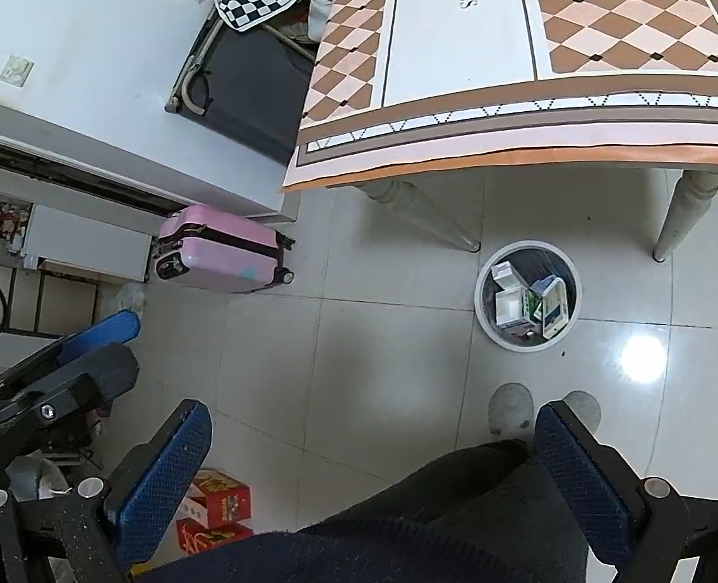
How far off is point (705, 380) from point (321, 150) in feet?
3.56

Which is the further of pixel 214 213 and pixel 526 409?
pixel 214 213

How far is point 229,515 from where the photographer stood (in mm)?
1493

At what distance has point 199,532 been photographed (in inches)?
57.50

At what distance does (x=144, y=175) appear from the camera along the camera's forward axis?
1189 mm

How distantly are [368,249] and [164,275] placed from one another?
29.53 inches

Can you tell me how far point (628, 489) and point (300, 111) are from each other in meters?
1.49

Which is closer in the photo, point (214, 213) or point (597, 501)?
point (597, 501)

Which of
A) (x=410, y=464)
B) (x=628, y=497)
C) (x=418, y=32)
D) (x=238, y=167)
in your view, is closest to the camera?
(x=628, y=497)

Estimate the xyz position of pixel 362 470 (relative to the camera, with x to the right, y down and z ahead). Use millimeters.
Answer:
(9, 614, 1246)

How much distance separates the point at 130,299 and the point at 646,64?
2809 millimetres

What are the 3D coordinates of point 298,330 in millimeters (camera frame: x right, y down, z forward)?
(-235, 149, 1497)

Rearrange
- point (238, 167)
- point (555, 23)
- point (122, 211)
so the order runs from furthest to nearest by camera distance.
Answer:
point (122, 211)
point (238, 167)
point (555, 23)

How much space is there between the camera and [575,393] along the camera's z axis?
0.90 meters

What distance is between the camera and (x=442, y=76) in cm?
47.2

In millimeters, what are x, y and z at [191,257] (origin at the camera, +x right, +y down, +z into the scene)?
(-549, -112, 1196)

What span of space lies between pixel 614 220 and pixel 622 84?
2.371ft

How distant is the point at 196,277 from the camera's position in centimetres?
134.5

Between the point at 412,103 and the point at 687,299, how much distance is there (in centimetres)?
90.2

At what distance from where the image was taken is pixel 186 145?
1.16 meters

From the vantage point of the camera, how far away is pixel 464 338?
1131 mm

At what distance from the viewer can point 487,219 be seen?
1.15m
